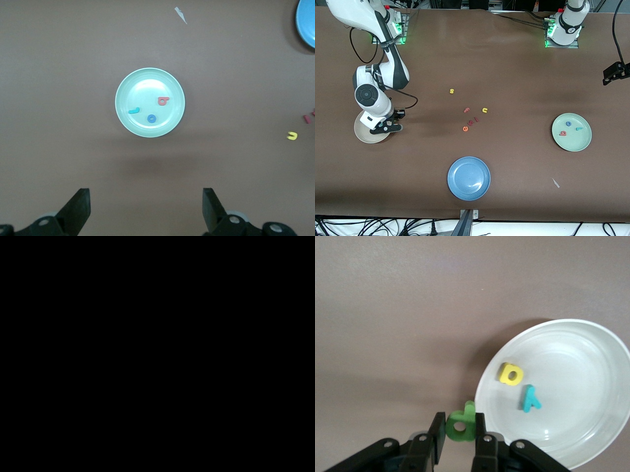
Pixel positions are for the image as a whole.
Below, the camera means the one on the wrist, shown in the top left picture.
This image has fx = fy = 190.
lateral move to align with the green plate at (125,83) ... left 8.5 cm
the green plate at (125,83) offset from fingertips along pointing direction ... 38.8 cm
